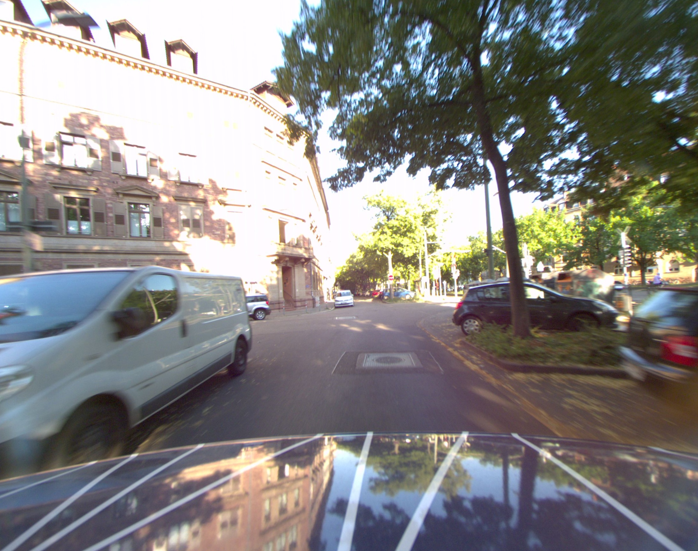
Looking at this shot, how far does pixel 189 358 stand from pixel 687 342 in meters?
5.40

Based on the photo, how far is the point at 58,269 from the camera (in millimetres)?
17510

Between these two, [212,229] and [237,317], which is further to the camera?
[212,229]

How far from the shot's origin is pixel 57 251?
57.1 ft

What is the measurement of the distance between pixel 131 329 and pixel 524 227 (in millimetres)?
43548

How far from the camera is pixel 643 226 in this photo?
113ft

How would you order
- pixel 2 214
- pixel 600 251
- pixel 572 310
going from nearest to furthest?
pixel 572 310 < pixel 2 214 < pixel 600 251

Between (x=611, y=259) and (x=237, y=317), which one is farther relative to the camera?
(x=611, y=259)

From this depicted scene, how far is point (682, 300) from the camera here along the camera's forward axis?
8.95 ft

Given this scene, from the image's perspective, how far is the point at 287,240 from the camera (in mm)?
25922

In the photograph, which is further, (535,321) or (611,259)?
(611,259)

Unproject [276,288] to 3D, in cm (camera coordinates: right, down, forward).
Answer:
(-583, 111, 2345)

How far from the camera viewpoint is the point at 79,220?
18.2 metres

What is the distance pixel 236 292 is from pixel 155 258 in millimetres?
17046

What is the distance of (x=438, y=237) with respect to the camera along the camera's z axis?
34803 millimetres

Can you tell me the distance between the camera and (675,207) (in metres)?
6.61

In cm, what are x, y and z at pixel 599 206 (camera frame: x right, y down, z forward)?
(868, -238, 921)

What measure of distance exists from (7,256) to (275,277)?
554 inches

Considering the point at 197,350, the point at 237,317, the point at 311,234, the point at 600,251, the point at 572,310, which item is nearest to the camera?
the point at 197,350

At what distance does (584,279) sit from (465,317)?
7089mm

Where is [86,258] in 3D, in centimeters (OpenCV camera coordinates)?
(-1539, -93, 1803)

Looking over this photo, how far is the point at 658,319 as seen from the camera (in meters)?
2.72

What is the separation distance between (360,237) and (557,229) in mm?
26792
